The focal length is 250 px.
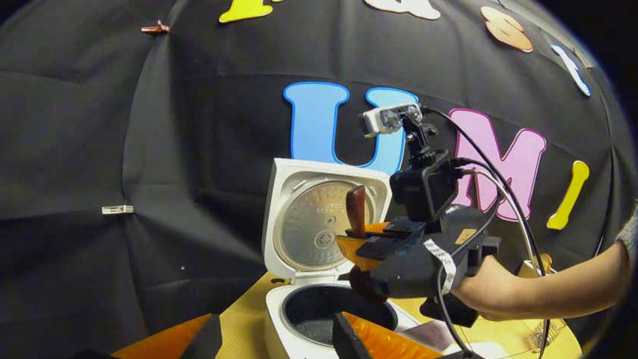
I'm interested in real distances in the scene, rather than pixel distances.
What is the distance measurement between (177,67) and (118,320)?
93.3 centimetres

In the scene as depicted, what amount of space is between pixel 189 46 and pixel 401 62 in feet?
2.09

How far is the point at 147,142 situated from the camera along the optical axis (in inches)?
23.17

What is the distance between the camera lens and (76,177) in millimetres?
376

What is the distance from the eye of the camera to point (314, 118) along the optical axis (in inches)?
22.98

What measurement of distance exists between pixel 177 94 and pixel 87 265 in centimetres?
63.3

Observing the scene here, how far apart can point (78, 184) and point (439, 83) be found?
3.142 ft

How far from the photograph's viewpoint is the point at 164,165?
2.053 feet

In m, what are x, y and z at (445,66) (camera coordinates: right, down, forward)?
(0.343, -0.345, 0.513)

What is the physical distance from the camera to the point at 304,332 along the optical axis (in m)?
0.38

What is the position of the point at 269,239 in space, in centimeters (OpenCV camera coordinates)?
(-8.0, 10.9, 37.4)

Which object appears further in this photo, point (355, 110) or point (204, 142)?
point (204, 142)

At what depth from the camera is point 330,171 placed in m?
0.39

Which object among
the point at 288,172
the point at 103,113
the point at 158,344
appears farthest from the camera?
the point at 103,113

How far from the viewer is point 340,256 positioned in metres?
0.47

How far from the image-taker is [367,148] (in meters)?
0.58

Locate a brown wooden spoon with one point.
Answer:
(357,208)

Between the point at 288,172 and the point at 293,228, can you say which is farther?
the point at 293,228
